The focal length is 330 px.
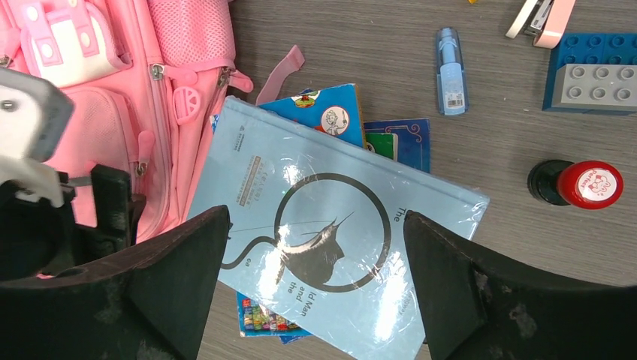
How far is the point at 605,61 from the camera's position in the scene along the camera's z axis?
0.27 m

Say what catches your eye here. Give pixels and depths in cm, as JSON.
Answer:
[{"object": "red-capped stamp", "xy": [589, 184], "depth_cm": 22.8}]

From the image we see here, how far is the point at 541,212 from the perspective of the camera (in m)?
0.30

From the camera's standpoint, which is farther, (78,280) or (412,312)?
(412,312)

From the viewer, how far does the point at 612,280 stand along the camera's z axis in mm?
288

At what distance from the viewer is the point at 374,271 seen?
0.24 meters

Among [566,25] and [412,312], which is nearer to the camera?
[412,312]

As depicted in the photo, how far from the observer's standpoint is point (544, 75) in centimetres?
29.8

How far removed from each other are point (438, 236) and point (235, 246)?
0.651ft

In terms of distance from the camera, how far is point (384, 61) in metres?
0.34

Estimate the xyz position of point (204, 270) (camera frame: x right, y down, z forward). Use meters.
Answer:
(-0.043, 0.034, 0.121)

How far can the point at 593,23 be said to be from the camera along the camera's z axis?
0.29 metres

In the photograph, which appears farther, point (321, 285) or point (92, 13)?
point (92, 13)

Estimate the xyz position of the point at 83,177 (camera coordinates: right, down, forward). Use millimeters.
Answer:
(-224, -4, 303)

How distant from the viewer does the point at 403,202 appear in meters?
0.23

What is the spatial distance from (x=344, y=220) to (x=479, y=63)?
0.691ft

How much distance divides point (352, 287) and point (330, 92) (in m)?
0.15

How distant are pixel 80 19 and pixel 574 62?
440 millimetres
